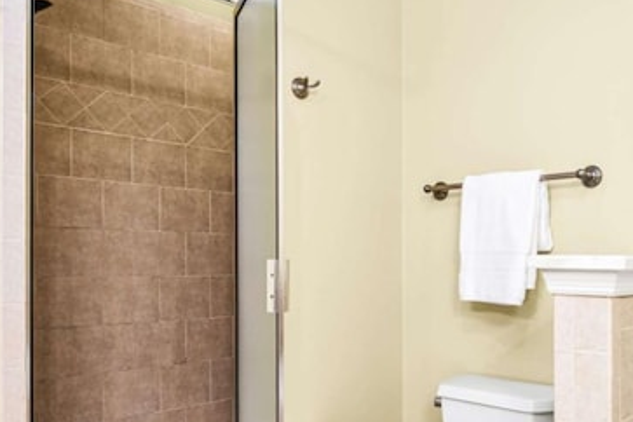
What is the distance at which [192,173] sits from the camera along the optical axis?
303cm

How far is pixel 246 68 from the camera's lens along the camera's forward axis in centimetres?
208

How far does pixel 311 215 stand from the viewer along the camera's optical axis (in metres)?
2.20

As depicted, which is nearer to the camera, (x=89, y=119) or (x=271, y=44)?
(x=271, y=44)

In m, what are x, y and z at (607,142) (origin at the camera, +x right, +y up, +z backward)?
(0.96, 0.23, -1.85)

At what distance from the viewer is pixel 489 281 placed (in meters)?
2.00

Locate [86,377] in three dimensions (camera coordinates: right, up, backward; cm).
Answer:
(-98, -73, -269)

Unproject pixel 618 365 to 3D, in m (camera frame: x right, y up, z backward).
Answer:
(0.68, -0.35, -1.22)

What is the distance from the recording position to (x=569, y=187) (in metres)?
1.94

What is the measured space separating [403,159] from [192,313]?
129 centimetres

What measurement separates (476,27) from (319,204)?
3.04 ft

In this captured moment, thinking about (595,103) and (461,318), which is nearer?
(595,103)

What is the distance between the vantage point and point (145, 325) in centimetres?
285

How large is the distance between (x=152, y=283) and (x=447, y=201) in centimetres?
144

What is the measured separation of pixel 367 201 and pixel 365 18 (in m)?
0.73

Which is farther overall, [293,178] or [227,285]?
[227,285]

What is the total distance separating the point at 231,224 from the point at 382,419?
133 centimetres

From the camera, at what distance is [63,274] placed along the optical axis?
2.69 meters

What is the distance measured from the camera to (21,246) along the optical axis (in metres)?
1.62

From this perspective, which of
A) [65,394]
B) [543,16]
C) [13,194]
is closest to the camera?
[13,194]

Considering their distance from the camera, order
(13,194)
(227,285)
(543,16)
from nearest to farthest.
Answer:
(13,194)
(543,16)
(227,285)

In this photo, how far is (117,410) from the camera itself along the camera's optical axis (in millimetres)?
2739

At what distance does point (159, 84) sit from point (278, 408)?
1.87 meters
